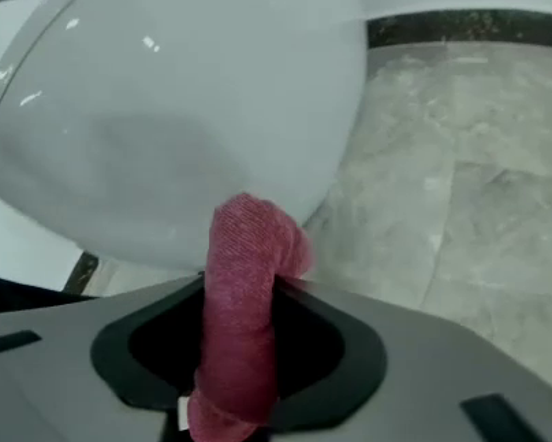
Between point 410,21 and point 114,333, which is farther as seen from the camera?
point 410,21

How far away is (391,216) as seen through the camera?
327 mm

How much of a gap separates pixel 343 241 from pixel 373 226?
0.180ft

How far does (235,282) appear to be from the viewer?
0.303 feet

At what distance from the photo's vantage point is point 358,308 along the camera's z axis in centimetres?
7.9

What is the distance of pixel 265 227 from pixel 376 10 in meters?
0.693

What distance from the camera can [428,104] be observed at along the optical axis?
0.350 meters

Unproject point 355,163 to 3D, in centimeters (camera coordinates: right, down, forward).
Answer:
(16.1, -10.9, 39.4)

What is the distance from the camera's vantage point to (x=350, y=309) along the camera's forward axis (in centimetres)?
7.8

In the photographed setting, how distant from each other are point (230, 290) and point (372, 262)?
28.3 centimetres

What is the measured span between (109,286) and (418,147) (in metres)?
1.051

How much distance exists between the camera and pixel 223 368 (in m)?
0.092

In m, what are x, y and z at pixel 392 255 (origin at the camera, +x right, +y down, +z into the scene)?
(0.177, 0.056, 0.306)

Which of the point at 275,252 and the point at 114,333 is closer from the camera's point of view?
the point at 114,333

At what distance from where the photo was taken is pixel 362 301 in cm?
8.4

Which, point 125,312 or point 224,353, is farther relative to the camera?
point 224,353

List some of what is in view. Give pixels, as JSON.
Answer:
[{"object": "toilet", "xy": [172, 93]}]

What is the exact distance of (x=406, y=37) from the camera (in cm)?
40.4
